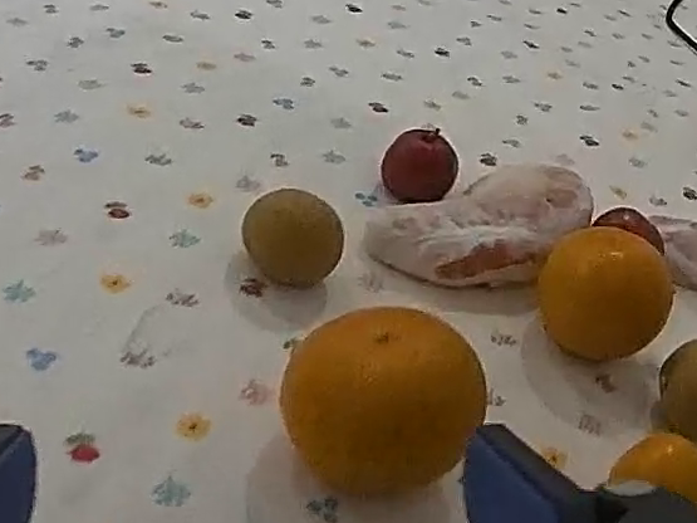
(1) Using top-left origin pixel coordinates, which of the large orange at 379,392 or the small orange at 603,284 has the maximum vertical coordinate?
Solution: The large orange
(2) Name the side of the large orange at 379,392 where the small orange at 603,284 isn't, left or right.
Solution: Left
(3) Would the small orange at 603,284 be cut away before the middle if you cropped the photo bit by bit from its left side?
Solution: No
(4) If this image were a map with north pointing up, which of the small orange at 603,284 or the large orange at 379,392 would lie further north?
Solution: The small orange
